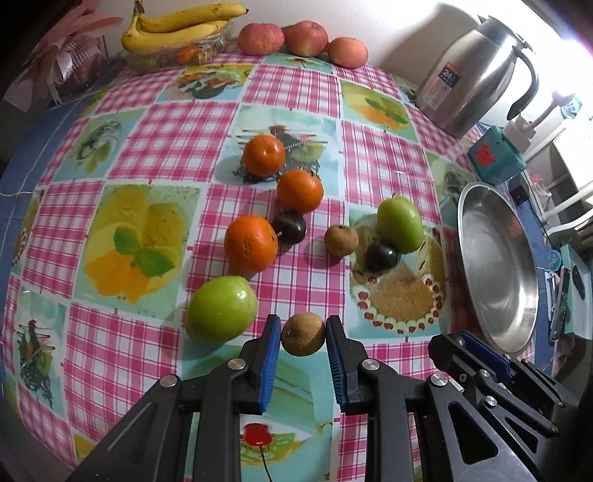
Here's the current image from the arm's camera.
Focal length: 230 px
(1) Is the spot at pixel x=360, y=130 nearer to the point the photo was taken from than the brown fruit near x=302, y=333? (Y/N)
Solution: N.
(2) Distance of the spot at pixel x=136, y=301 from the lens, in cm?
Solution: 14.0
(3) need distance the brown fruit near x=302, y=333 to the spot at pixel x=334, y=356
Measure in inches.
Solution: 1.0
